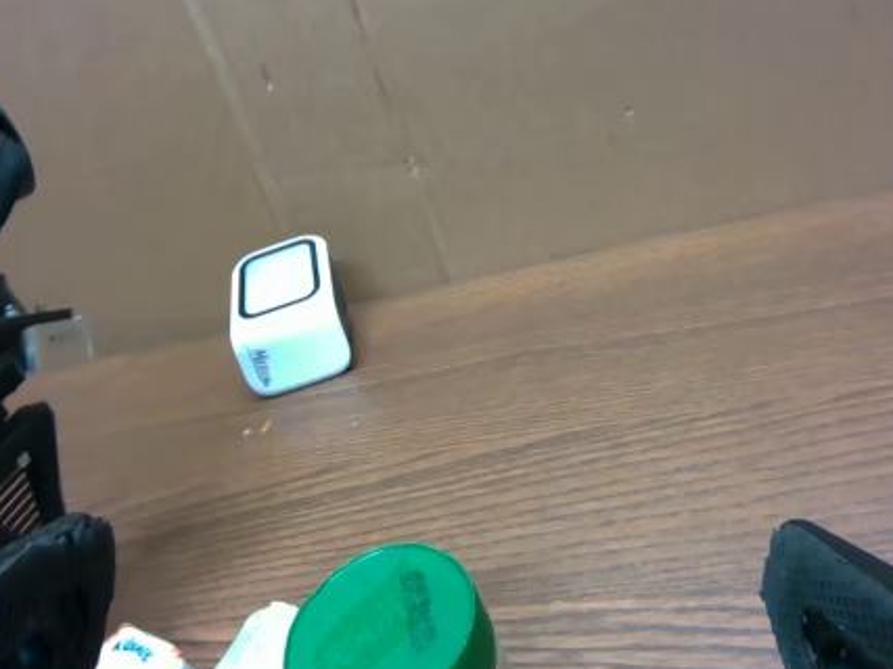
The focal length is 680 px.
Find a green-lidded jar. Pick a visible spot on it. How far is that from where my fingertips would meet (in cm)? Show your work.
Where the fingertips would meet: pixel (442, 551), depth ≈ 9.5 cm
Green-lidded jar: pixel (392, 626), depth ≈ 21.8 cm
Forward = object depth - fingertip depth = 21.8 - 9.5 = 12.3 cm
Right of the fingertips ≈ -1.6 cm
Down from the fingertips ≈ 7.0 cm
Distance = √(forward² + right² + down²) = √(12.3² + (-1.6)² + 7.0²) = 14.2 cm
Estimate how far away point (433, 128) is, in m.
0.595
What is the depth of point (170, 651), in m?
0.314
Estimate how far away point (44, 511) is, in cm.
31.2
